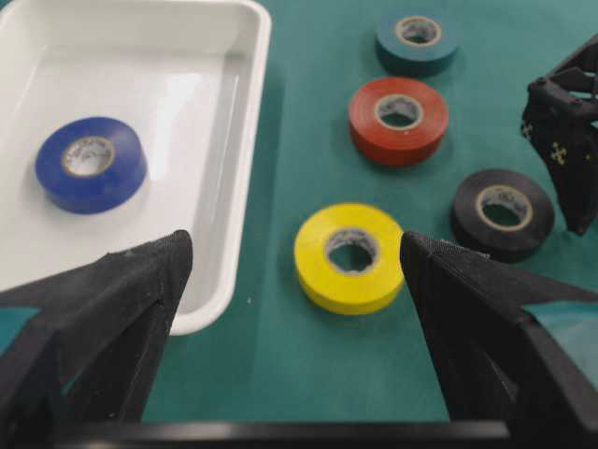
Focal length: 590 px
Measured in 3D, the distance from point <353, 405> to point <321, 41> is 32 cm.
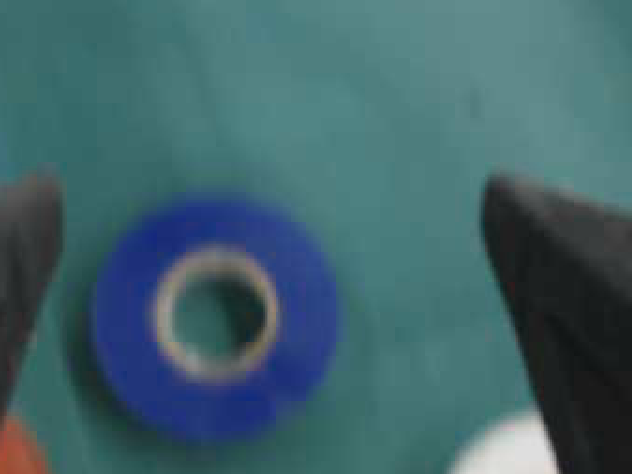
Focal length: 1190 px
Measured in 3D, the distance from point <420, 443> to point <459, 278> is 5 cm.
